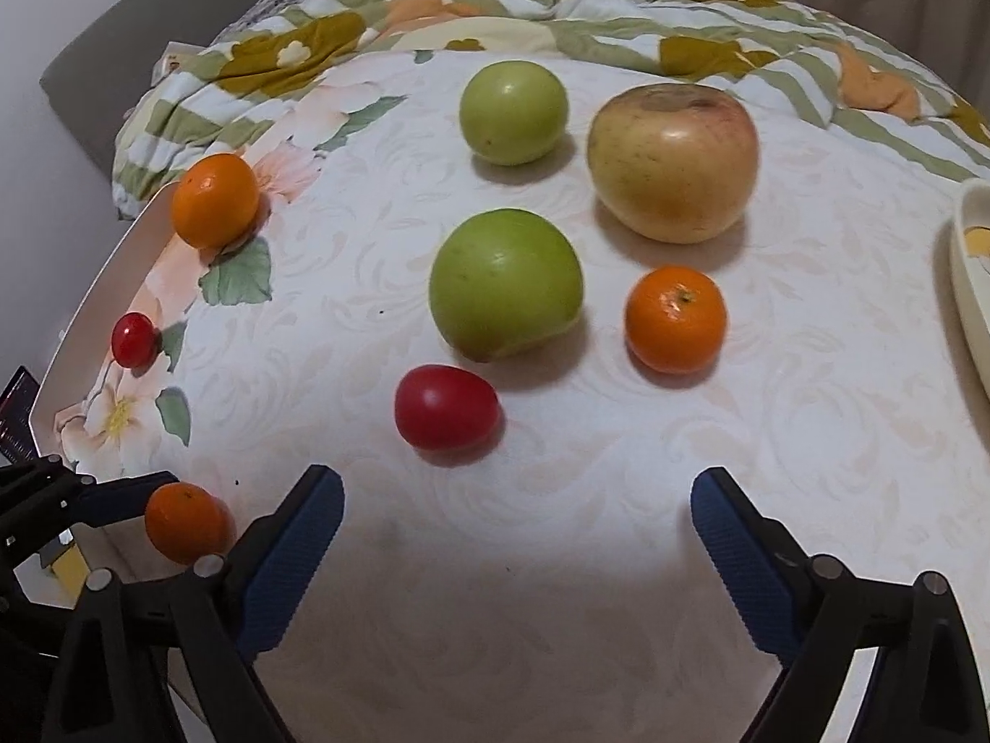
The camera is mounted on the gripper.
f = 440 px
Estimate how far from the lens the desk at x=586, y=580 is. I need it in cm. 12.8 cm.
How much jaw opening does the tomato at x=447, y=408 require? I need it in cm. 3.7 cm.
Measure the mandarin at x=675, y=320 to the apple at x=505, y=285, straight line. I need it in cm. 5.5 cm.
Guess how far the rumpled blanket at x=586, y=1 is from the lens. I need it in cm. 63.0 cm.
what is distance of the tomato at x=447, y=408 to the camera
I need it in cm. 13.8 cm.
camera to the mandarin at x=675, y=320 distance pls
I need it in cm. 13.5 cm.
